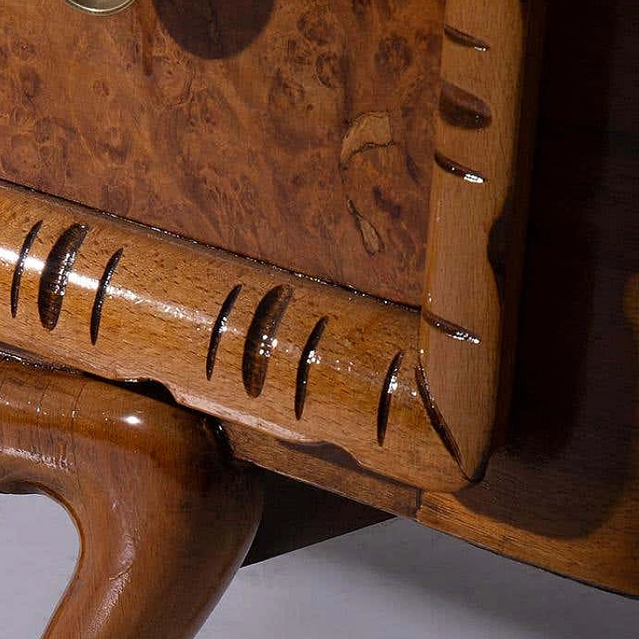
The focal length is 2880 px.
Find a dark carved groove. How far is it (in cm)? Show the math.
Position in the image: (436, 415)
Opposite edges: (415, 367), (462, 470)
Size in pixels = √((462 − 415)² + (470 − 367)²) = 113 px
Actual size ≈ 2.3 cm
Depth = focal length × actual size / size in pixels = 2880 × 2.3 / 113 = 58.6 cm
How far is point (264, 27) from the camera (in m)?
0.59
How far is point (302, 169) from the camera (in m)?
0.60
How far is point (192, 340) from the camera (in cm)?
62.3
